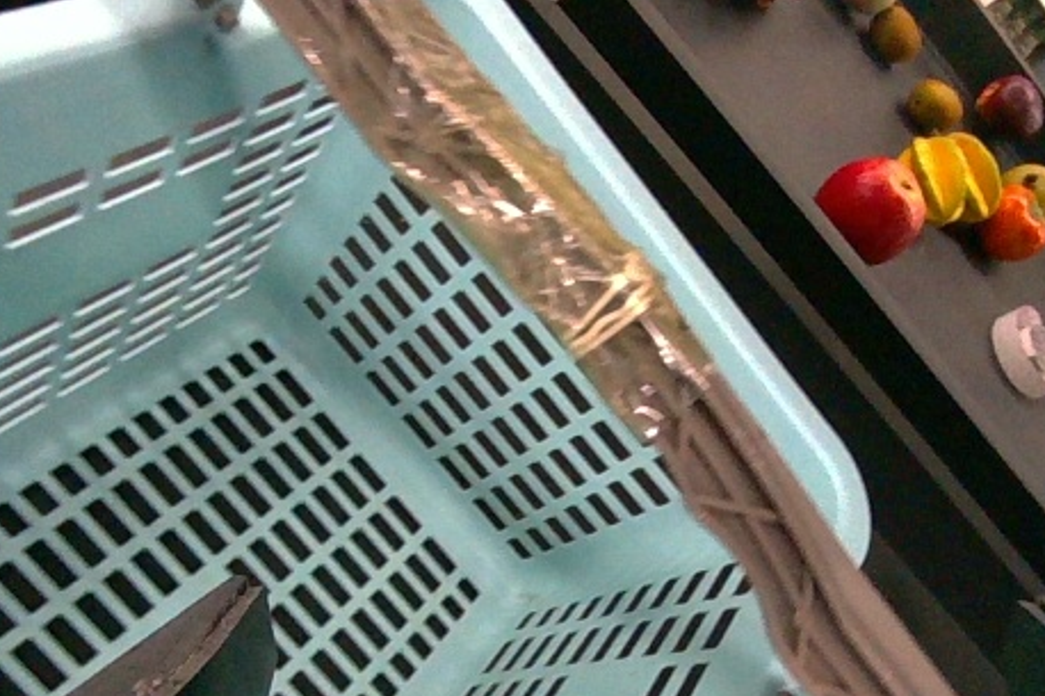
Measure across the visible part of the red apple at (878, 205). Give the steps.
Actual size ≈ 9.5 cm
Edges: (846, 165), (909, 244)
Size in pixels = √((909 - 846)² + (244 - 165)²) = 101 px
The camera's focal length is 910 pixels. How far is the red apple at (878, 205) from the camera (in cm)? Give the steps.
Depth = focal length × actual size / size in pixels = 910 × 9.5 / 101 = 85.6 cm
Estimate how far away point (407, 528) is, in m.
0.472
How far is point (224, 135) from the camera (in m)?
0.303
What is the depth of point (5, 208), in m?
0.246
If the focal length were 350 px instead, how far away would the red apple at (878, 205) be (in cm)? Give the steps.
Depth = focal length × actual size / size in pixels = 350 × 9.5 / 101 = 32.9 cm
